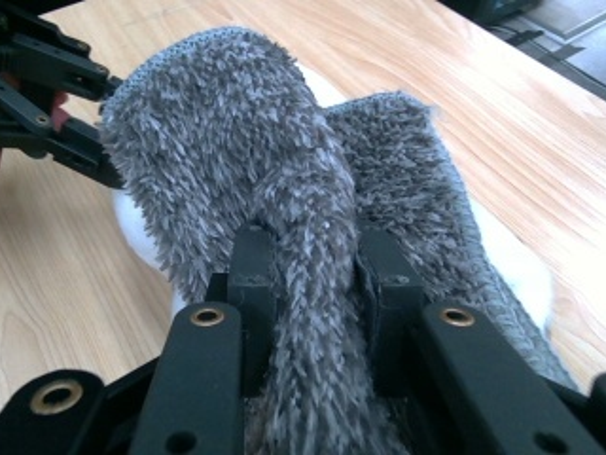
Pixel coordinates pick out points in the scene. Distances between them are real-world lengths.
What's the distance between pixel (351, 78) and pixel (322, 279)? No need to be exact.
Answer:
32 cm.
At what distance from the camera does pixel (605, 347) appear? No need to be exact.
Answer:
25 cm.
camera to pixel (322, 279) longer than camera to pixel (605, 95)? True or false?
Answer:
False.
Need the camera-distance difference: pixel (351, 78) minus pixel (315, 289). No need to be exact.
Answer:
29 cm.
At what distance from the camera does pixel (205, 232) appear? No need to be exact.
Answer:
11 cm.
What's the camera's distance to pixel (190, 251)? No need to be exact.
Answer:
10 cm.
Quick check: how far is pixel (605, 347) from pixel (205, 232)? No need to be exact.
Answer:
25 cm.
